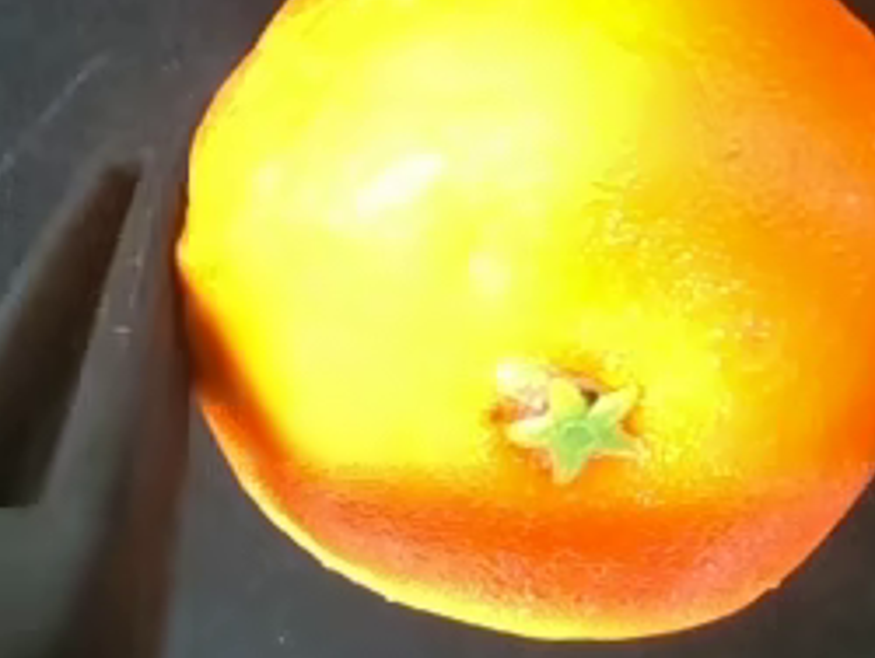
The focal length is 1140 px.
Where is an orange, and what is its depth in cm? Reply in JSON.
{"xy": [565, 260], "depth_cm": 8.7}
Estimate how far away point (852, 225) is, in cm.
9.3
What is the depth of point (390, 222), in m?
0.090
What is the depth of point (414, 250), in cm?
8.9
